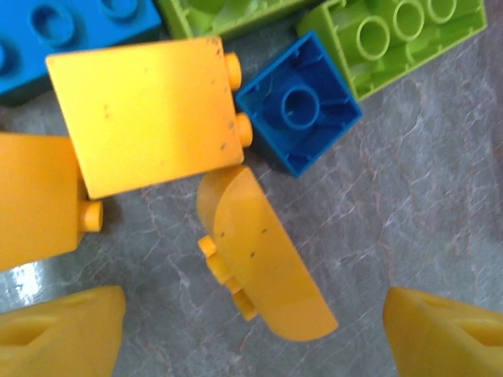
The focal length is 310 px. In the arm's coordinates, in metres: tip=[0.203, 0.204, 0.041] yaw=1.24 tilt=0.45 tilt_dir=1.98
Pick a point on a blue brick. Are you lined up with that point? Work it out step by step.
Blue brick: pixel (299, 104)
Spot straight below the gripper: (255, 301)
Offset right in the image: about 0.020 m
Offset up in the image: about 0.060 m
Image right, in the arm's axes = (cos(yaw), sin(yaw)) = (cos(1.24), sin(1.24)) = (0.325, 0.946)
Image up, in the arm's axes = (-sin(yaw), cos(yaw)) = (-0.946, 0.325)
Move = offset right * image right + offset up * image up = 0.020 * (0.325, 0.946) + 0.060 * (-0.946, 0.325) = (-0.050, 0.038) m
Goal = tip + move = (0.203, 0.204) + (-0.050, 0.038) = (0.153, 0.242) m
Distance to move = sqrt((-0.050)^2 + 0.038^2) = 0.063 m
Lined up (within 0.02 m)? 0.063 >= 0.02, so no
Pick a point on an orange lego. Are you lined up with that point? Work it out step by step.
Orange lego: pixel (149, 111)
Spot straight below the gripper: (255, 301)
Offset right in the image: about -0.027 m
Offset up in the image: about 0.055 m
Image right, in the arm's axes = (cos(yaw), sin(yaw)) = (cos(1.24), sin(1.24)) = (0.325, 0.946)
Image up, in the arm's axes = (-sin(yaw), cos(yaw)) = (-0.946, 0.325)
Move = offset right * image right + offset up * image up = -0.027 * (0.325, 0.946) + 0.055 * (-0.946, 0.325) = (-0.061, -0.008) m
Goal = tip + move = (0.203, 0.204) + (-0.061, -0.008) = (0.142, 0.196) m
Distance to move = sqrt((-0.061)^2 + (-0.008)^2) = 0.062 m
Lined up (within 0.02 m)? 0.062 >= 0.02, so no
